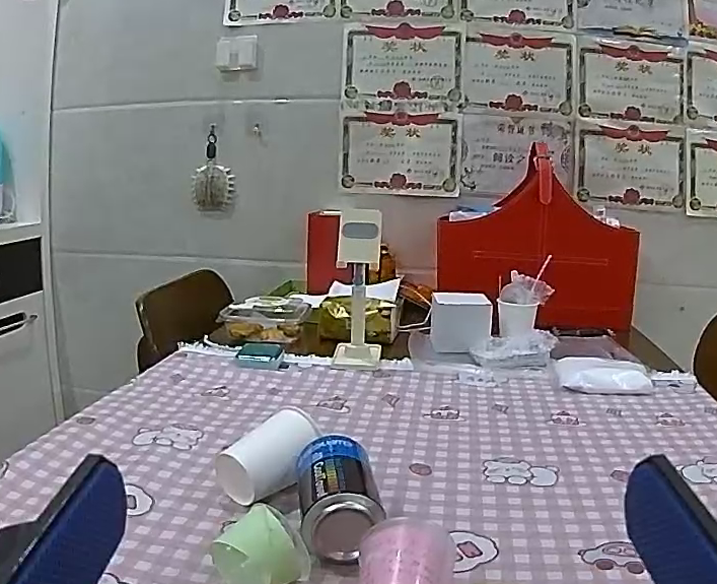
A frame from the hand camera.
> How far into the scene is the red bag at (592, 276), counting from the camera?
Approximately 118.9 centimetres.
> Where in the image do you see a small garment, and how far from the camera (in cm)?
Not in frame.
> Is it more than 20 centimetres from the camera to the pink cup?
Yes.
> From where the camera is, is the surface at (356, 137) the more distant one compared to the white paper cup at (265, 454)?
Yes.
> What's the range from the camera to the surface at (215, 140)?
Approximately 148.0 centimetres.
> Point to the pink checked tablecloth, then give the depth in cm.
(578, 435), 69.9 centimetres
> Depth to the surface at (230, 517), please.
Approximately 51.7 centimetres.
